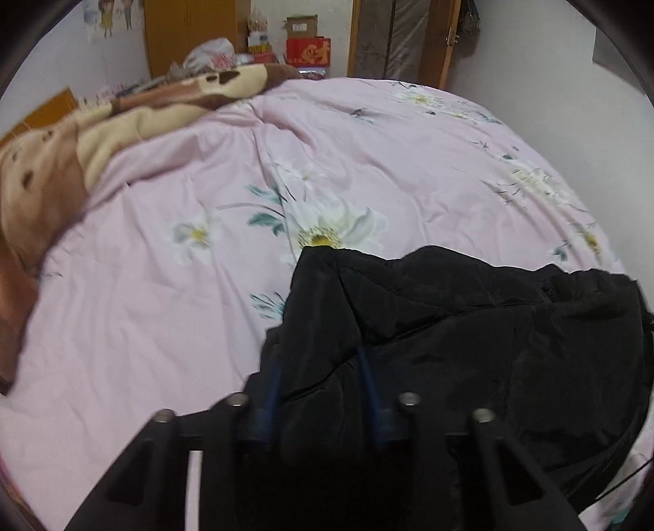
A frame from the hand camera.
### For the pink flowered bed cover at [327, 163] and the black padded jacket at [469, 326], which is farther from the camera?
pink flowered bed cover

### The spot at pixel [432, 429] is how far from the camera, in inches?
2.3

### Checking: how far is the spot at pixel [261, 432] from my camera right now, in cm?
6.4

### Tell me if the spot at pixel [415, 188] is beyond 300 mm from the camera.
yes

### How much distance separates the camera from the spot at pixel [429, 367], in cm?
16.9

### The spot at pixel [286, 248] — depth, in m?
0.287

